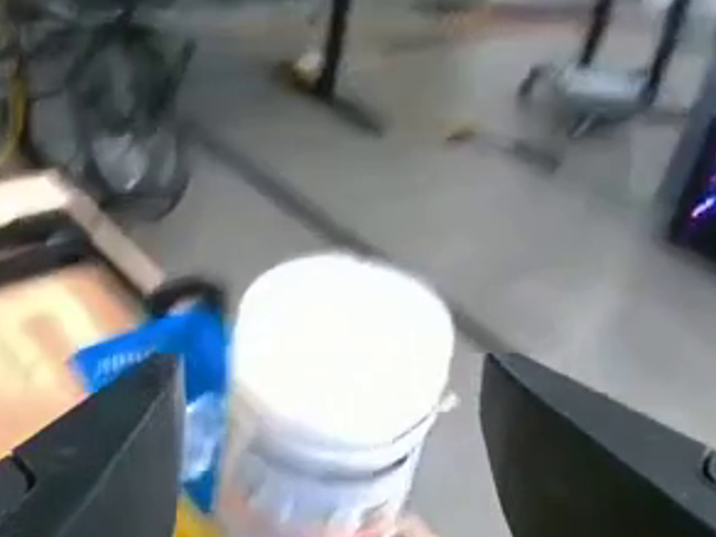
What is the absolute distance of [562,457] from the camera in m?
0.086

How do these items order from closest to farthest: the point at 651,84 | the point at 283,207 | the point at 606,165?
the point at 283,207 → the point at 606,165 → the point at 651,84

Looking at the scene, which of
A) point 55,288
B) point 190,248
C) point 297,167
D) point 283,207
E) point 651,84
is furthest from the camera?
point 651,84

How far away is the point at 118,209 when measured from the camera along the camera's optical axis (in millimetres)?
2278

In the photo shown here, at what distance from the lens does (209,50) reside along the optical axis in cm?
376.1

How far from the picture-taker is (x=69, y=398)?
23.43 inches

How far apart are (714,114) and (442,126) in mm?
1076

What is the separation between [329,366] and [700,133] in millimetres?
2781

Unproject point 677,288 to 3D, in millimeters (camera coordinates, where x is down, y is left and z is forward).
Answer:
(60, -1006, 2645)

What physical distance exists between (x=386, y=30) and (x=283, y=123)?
5.100 feet

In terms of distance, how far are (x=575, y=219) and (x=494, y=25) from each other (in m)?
2.378

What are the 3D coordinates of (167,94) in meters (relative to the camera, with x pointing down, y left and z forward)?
(-0.565, 0.618, 2.503)

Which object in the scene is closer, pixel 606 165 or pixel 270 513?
pixel 270 513

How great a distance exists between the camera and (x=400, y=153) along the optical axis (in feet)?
10.327

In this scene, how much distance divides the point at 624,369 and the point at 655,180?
1.355 meters

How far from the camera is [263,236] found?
8.005ft

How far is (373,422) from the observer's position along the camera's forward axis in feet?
1.194

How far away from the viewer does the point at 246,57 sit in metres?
3.774

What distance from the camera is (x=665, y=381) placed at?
2219mm

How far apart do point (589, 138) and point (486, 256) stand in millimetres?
1287

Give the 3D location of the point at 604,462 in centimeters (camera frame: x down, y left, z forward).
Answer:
(1.8, -2.3, 7.8)

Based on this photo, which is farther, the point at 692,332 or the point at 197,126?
the point at 197,126

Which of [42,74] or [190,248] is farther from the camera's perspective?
[42,74]
